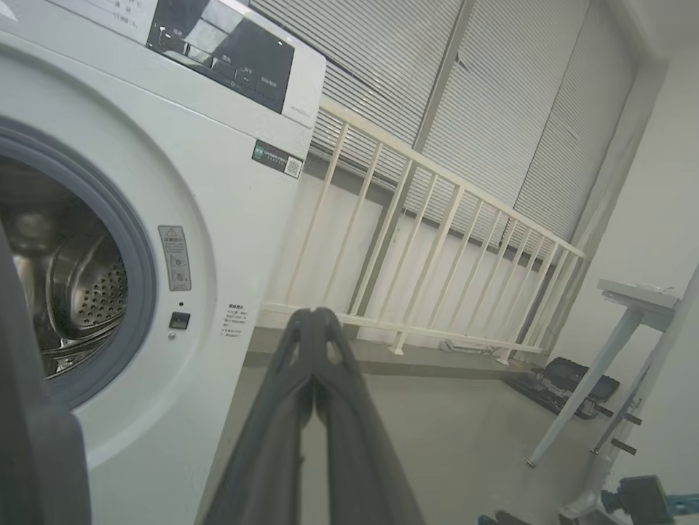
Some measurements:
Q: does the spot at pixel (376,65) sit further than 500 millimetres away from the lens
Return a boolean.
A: True
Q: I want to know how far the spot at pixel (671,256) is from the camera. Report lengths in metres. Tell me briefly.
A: In camera coordinates, the spot at pixel (671,256) has a depth of 1.96 metres.
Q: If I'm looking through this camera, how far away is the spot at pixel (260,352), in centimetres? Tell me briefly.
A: The estimated depth of the spot at pixel (260,352) from the camera is 128 centimetres.
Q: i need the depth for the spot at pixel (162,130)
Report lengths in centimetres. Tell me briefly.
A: Along the camera's viewing axis, the spot at pixel (162,130) is 35 centimetres out.
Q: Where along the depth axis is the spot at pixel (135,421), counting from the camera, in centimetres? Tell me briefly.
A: The depth of the spot at pixel (135,421) is 44 centimetres.
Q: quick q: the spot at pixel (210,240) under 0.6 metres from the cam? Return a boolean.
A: True
